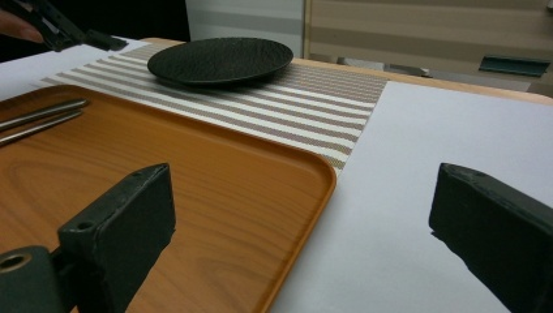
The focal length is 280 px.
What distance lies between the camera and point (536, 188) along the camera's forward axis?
0.214m

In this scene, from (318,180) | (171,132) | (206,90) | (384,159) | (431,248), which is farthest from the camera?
(206,90)

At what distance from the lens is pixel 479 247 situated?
3.09 inches

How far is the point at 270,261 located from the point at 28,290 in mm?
129

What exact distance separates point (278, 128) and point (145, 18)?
1.355m

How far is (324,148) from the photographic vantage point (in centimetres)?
26.0

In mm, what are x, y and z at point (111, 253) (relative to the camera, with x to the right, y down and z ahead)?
(-35, 21, 60)

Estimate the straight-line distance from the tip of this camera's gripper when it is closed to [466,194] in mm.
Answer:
56

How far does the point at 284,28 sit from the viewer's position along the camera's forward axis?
1.451 metres

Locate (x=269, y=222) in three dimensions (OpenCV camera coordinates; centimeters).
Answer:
(-0.4, 4.4, 18.7)

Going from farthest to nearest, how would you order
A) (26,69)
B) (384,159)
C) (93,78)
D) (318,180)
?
(26,69)
(93,78)
(384,159)
(318,180)

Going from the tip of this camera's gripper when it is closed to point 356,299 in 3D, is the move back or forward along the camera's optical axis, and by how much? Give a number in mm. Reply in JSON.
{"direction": "forward", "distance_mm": 35}

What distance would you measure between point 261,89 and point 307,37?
122.0 cm

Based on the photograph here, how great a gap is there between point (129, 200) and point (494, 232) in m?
0.093

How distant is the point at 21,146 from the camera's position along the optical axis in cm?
26.3

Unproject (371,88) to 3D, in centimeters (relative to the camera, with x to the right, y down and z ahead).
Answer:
(12.4, -8.9, 37.0)

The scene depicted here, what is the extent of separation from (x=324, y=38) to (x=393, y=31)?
32.7cm

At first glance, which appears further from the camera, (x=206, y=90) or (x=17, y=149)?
(x=206, y=90)

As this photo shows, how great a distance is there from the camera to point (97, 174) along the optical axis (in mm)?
229

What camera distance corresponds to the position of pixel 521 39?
108.0cm

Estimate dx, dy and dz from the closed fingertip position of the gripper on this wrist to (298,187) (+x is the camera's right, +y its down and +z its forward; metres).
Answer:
(0.008, 0.017, 0.101)

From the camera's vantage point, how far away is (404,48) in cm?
128.2

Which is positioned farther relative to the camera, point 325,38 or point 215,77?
point 325,38

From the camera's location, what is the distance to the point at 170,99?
34.5 cm

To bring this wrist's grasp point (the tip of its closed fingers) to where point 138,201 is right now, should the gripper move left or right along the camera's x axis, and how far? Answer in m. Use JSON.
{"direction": "left", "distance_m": 0.043}

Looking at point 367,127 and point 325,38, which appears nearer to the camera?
point 367,127

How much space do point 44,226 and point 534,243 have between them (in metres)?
0.245
